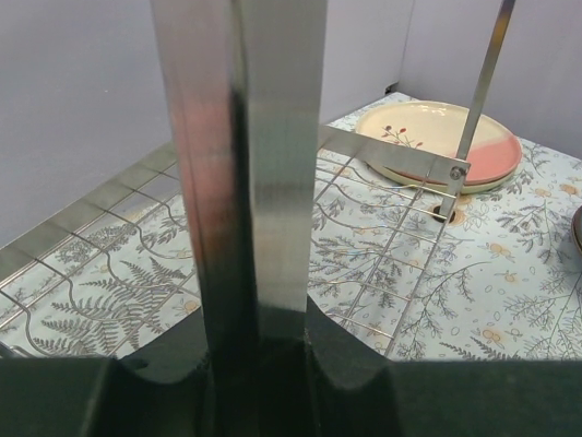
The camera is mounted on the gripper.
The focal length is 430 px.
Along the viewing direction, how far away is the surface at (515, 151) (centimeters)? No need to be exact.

56 cm, roughly.

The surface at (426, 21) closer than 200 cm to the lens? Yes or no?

Yes

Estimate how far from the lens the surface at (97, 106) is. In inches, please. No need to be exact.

Its depth is about 17 in.

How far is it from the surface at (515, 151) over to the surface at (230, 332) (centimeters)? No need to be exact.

Approximately 58 cm.

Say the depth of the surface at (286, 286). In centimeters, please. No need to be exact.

I'd say 7 cm.

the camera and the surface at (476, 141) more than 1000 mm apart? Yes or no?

No

